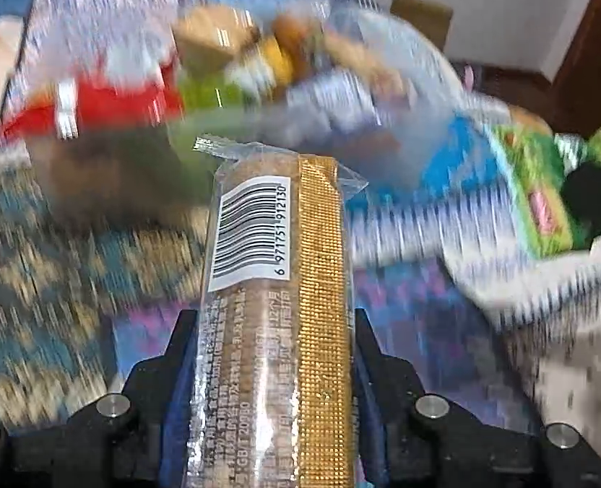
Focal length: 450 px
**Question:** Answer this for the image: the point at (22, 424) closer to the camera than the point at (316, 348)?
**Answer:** No

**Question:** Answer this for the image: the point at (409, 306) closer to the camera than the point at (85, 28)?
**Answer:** Yes

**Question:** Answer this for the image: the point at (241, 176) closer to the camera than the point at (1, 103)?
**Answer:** Yes

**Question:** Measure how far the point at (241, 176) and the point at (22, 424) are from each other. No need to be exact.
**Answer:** Roughly 15 cm

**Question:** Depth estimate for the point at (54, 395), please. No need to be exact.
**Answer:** Roughly 17 cm

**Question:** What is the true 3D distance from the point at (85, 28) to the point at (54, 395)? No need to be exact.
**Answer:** Roughly 38 cm

